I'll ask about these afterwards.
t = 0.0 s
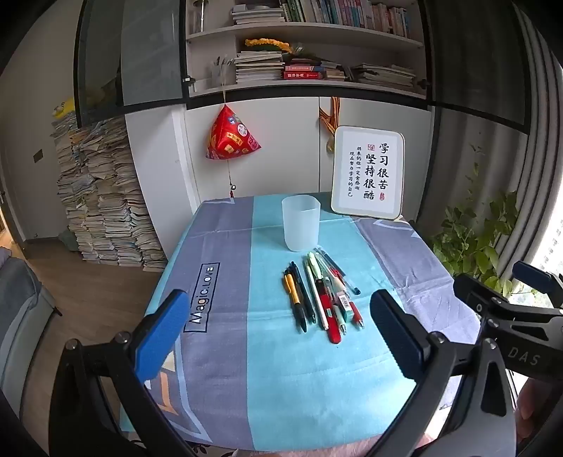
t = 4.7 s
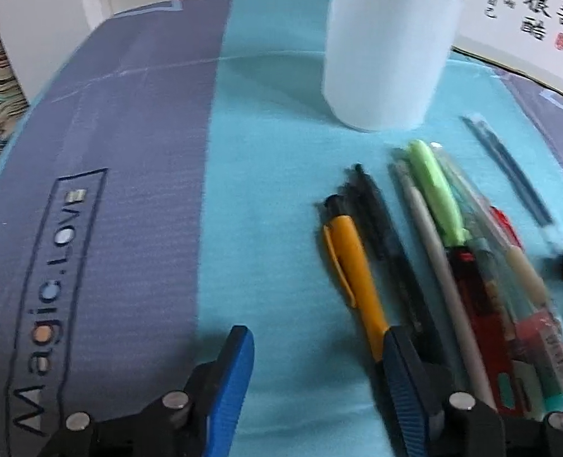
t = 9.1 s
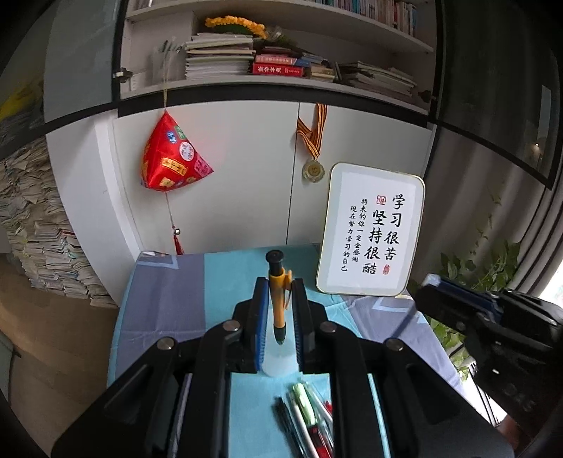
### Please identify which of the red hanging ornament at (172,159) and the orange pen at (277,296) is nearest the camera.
the orange pen

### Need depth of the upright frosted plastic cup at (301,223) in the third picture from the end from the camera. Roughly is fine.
around 0.40 m

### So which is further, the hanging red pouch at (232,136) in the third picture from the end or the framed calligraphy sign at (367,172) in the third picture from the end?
the hanging red pouch

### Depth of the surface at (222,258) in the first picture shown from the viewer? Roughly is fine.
around 0.43 m

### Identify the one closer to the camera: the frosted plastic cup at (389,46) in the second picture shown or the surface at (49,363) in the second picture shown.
the surface at (49,363) in the second picture shown

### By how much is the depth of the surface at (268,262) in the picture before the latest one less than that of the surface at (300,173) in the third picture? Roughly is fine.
0.47 m

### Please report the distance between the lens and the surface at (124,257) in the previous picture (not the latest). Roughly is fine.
around 0.15 m

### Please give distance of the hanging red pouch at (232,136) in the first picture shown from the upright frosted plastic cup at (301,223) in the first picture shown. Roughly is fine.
around 0.43 m

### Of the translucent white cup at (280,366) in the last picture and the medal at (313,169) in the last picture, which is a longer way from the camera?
the medal

